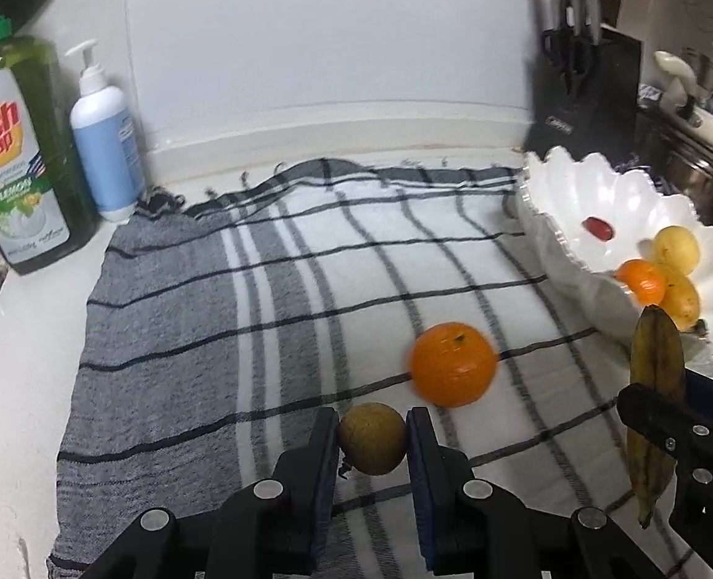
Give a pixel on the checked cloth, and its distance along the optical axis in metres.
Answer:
(266, 286), 0.266 metres

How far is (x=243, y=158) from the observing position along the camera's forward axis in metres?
0.402

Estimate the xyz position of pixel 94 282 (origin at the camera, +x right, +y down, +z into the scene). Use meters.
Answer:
(-0.224, -0.011, 0.270)

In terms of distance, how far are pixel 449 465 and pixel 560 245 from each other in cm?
18.4

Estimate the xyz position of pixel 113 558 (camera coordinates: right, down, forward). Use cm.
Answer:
(-4.7, 4.8, 4.6)

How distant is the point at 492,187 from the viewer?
390 mm

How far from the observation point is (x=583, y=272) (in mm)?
206

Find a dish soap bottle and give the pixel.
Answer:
(16, 163)

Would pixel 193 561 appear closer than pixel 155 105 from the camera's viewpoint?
Yes

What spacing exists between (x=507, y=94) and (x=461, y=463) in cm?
54.2

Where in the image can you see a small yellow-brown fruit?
(372, 438)

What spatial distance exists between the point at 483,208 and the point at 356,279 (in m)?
0.169

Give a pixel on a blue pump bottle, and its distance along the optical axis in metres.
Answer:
(105,150), 0.281 metres

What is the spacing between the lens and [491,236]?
327mm

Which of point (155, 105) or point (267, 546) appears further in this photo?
point (155, 105)

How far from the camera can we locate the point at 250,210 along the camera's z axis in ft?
1.087

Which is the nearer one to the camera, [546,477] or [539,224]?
[546,477]

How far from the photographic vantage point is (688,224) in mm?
305

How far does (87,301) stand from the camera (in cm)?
23.8

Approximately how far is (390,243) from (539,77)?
0.401m

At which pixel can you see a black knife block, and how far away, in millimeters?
(586, 101), 377 millimeters

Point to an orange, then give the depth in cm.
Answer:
(454, 364), 18.4 cm

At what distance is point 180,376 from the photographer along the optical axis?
20.7 centimetres
